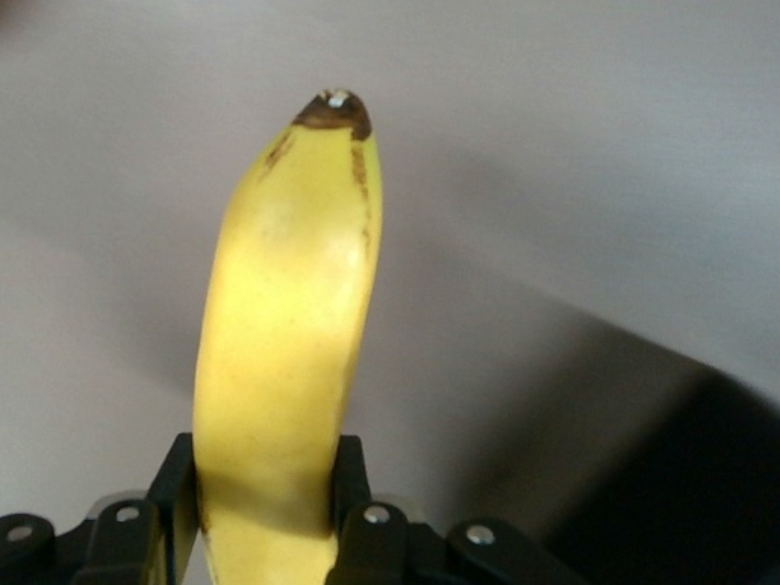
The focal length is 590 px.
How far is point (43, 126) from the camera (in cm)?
27.0
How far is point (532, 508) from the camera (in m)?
0.317
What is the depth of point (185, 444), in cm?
15.1
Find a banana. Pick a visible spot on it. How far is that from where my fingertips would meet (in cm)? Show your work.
Where the fingertips would meet: at (266, 487), depth ≈ 16.4 cm
Banana: at (293, 273), depth ≈ 12.5 cm
Ahead = object depth - fingertip depth = 12.5 - 16.4 = -3.9 cm
Right of the fingertips ≈ 0.8 cm
Down from the fingertips ≈ -6.1 cm
Distance = √(ahead² + right² + down²) = √((-3.9)² + 0.8² + (-6.1)²) = 7.3 cm
